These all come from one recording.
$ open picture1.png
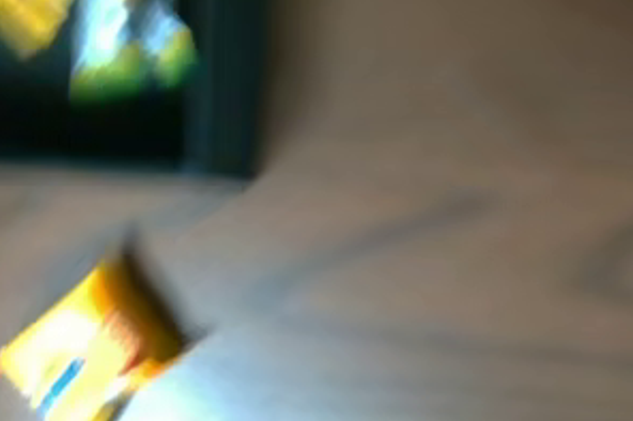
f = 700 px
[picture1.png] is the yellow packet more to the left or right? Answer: left
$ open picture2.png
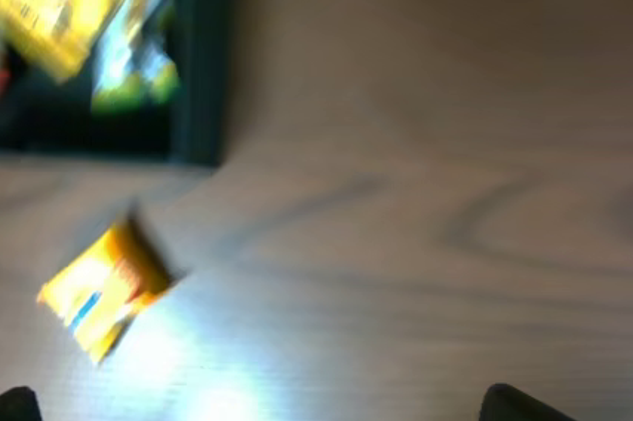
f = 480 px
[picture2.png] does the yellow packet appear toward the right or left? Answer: left
